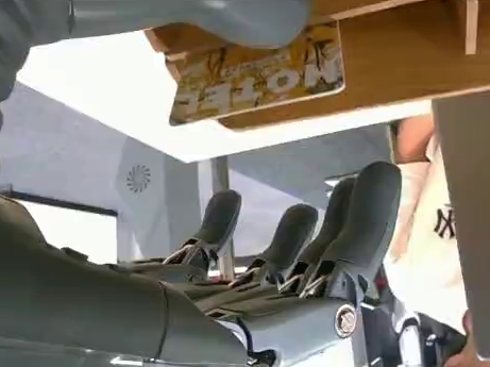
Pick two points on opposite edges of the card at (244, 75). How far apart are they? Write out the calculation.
Physical size ≈ 5.4 cm
Edges: (176, 90), (342, 55)
Apparent size = √((342 - 176)² + (90 - 55)²) = 170 px
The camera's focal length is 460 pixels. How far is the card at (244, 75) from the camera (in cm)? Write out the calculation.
Distance from the camera = focal length · physical size / apparent size = 460 · 5.4 / 170 = 14.6 cm
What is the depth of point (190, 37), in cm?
15.2
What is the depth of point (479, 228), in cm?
27.3
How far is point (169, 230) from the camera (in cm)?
143.5
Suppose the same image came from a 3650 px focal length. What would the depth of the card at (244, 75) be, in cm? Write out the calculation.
Distance from the camera = focal length · physical size / apparent size = 3650 · 5.4 / 170 = 115.9 cm
